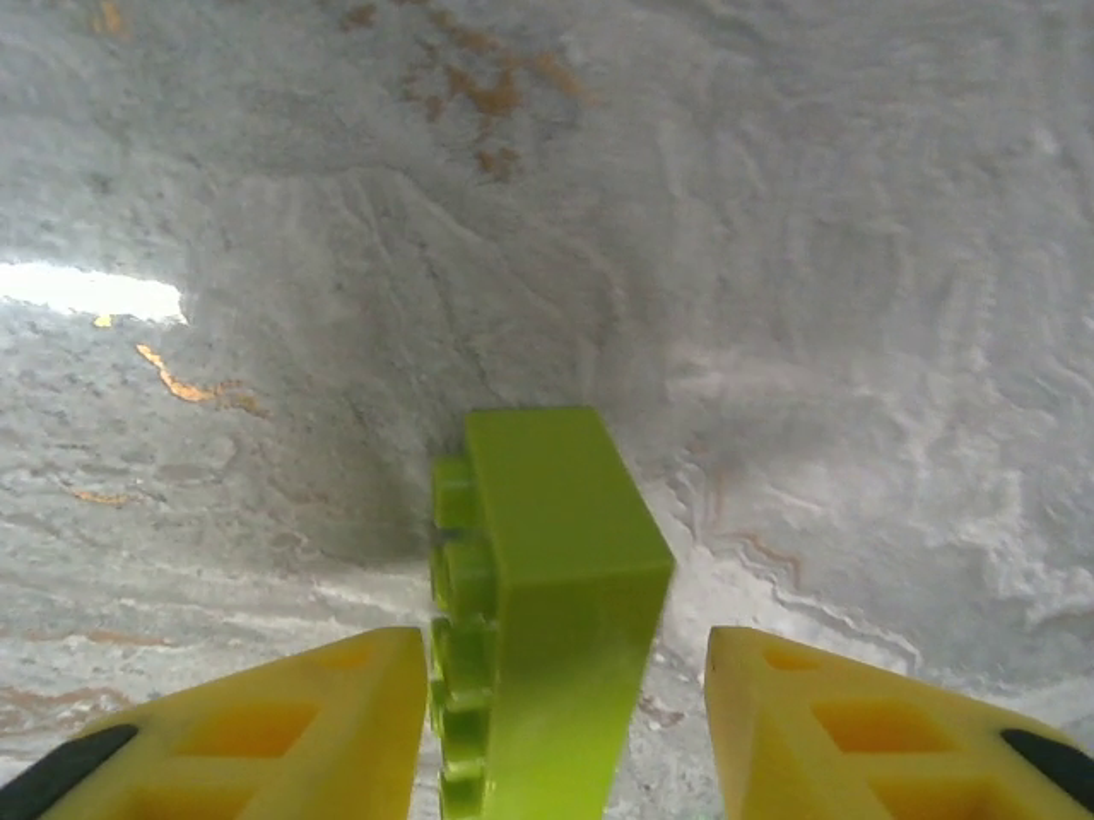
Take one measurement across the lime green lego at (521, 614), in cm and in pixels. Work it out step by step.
Actual size ≈ 2.4 cm
Edges: (447, 614), (658, 614)
Size in the image = 658 - 447 = 211 px
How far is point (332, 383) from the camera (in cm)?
8.5
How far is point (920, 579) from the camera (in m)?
0.142
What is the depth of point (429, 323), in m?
0.084
